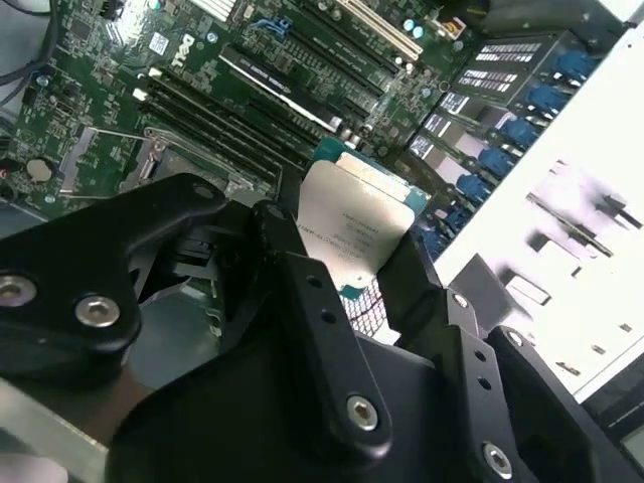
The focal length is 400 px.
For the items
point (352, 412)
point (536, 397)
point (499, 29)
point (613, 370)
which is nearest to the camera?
point (352, 412)

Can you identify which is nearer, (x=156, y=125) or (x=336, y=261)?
(x=336, y=261)

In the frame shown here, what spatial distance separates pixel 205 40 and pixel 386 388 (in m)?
0.312

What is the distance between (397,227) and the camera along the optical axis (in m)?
0.144

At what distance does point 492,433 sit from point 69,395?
0.228 ft

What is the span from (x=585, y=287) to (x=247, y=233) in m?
0.459

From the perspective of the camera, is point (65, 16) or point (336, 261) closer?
point (336, 261)

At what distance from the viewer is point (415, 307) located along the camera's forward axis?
125 millimetres

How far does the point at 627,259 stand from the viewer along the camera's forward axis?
16.73 inches

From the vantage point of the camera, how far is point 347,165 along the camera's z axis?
0.135 meters

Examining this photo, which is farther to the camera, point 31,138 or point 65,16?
point 31,138

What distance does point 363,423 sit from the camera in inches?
2.39

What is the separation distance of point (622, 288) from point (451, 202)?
12.84 inches

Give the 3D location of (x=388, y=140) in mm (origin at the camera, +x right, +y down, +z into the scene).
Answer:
(59, -86, 344)

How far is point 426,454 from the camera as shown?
0.223ft

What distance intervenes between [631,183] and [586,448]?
409 millimetres

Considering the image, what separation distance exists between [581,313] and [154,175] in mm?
478

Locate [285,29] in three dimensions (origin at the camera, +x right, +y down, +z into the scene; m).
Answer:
(-0.026, -0.157, 0.297)

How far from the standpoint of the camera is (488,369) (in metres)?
0.088

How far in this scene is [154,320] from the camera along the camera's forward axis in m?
0.340

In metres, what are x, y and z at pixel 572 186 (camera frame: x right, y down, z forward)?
(0.242, -0.051, 0.380)

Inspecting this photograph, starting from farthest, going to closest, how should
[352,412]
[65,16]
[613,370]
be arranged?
1. [613,370]
2. [65,16]
3. [352,412]

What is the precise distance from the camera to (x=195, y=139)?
0.337m
